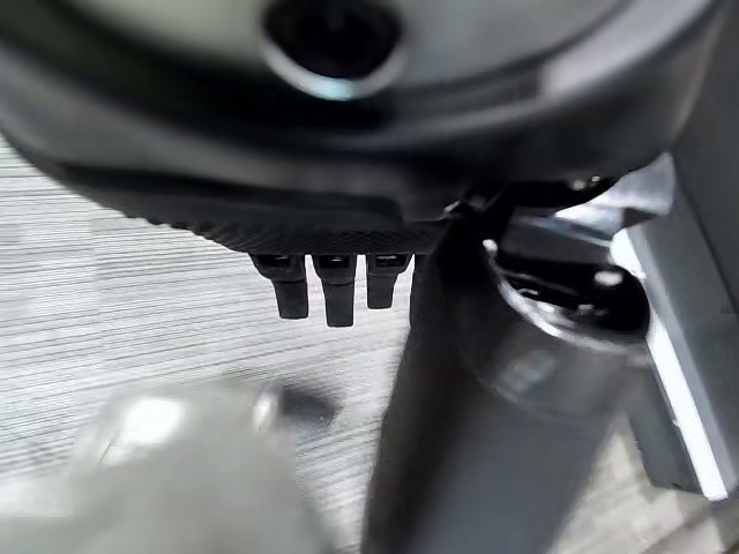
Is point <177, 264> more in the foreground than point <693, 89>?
Nope
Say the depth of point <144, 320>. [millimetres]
About 531 mm.
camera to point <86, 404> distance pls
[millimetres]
That's 492 mm.
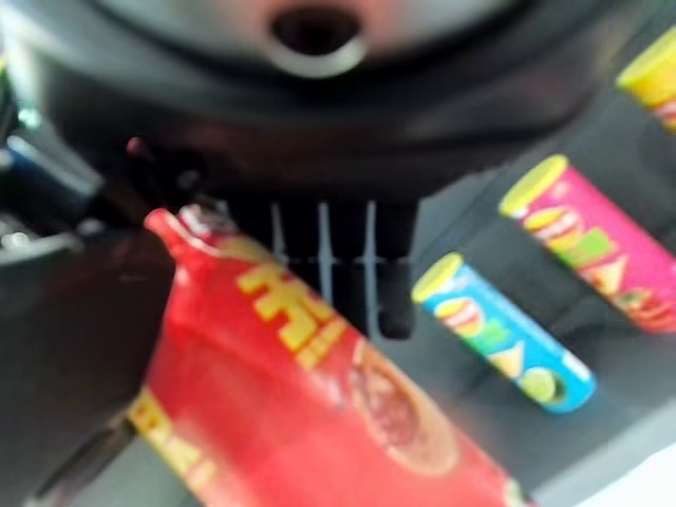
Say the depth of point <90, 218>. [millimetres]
About 61 mm.
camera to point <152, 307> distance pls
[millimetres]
That's 68 mm.
